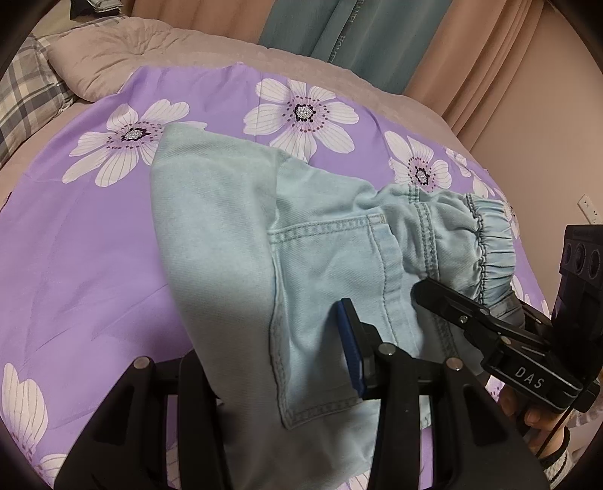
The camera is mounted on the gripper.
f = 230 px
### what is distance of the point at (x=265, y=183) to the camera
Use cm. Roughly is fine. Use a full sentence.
The point at (x=265, y=183) sits 11 cm from the camera.

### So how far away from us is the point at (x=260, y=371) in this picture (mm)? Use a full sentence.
The z-distance from the camera to the point at (x=260, y=371) is 75 mm.

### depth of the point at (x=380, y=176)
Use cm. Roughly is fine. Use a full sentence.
In this image, the depth of the point at (x=380, y=176) is roughly 38 cm.

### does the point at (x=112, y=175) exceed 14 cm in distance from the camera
Yes

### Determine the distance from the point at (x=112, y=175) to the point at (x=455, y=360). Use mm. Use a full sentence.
The point at (x=455, y=360) lies at a distance from the point at (x=112, y=175) of about 363 mm.

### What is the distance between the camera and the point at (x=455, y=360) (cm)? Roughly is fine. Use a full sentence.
The point at (x=455, y=360) lies at roughly 6 cm from the camera.

